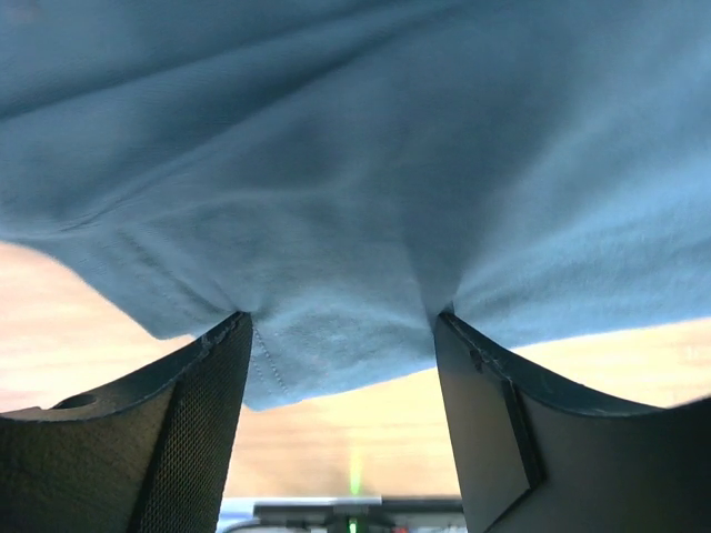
Q1. I'd like to know the distance between the surface at (378, 46) and the surface at (396, 52). Use a full sentence.
A1. The Euclidean distance from the surface at (378, 46) to the surface at (396, 52) measures 0.4 cm.

Q2. dist the surface at (326, 248) to the surface at (466, 277)? Use a full sentence.
A2. Measured in 3D, the distance from the surface at (326, 248) to the surface at (466, 277) is 4.5 cm.

Q3. Tell me the distance from the camera to the surface at (187, 376). Use a full sentence.
A3. The scene depth at the surface at (187, 376) is 8.9 cm.

Q4. Depth estimate for the surface at (378, 46), please. Use a full sentence.
A4. From the viewpoint of this photo, the surface at (378, 46) is 8.9 cm away.

Q5. Give an estimate of the distance between the surface at (187, 376) and the surface at (609, 122). Use a full sentence.
A5. The Euclidean distance from the surface at (187, 376) to the surface at (609, 122) measures 10.9 cm.

Q6. In this photo, does the surface at (607, 263) lie less than 6 cm from the point the shot was taken from? Reply YES or NO.
A6. NO

Q7. I want the one farther from the camera, the surface at (466, 277) or the surface at (396, 52). Use a full sentence.
A7. Of the pair the surface at (466, 277) and the surface at (396, 52), the one farther out is the surface at (466, 277).

Q8. Quick one: the surface at (326, 248) nearer the lens than the surface at (609, 122)? Reply YES or NO.
A8. NO

